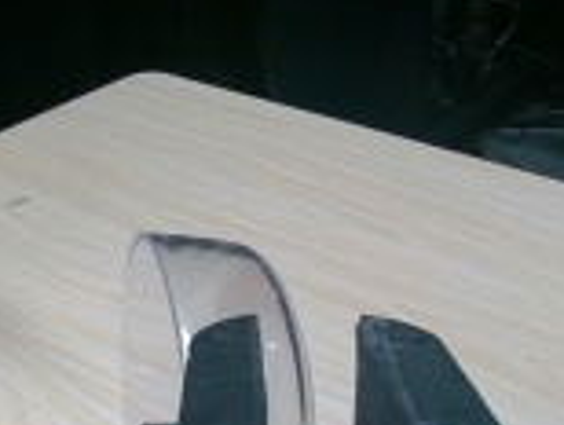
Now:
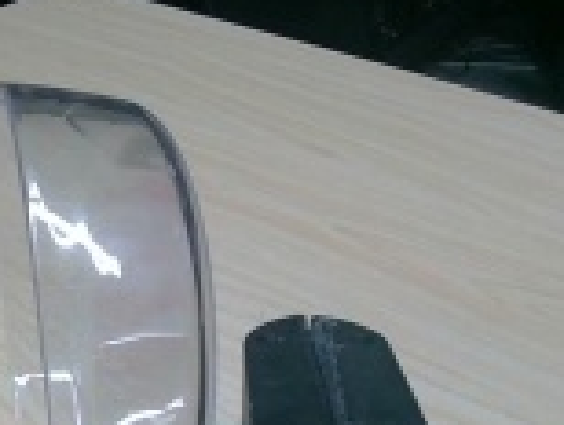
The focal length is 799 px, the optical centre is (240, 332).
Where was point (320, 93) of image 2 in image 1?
[381, 176]
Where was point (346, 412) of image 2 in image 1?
on the gripper
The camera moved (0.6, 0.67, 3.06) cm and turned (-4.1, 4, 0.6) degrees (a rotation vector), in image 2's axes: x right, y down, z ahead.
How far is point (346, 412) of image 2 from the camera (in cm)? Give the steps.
Same point in image 1: it moves with the camera, so can't triangulate
Estimated depth ≈ 8.7 cm
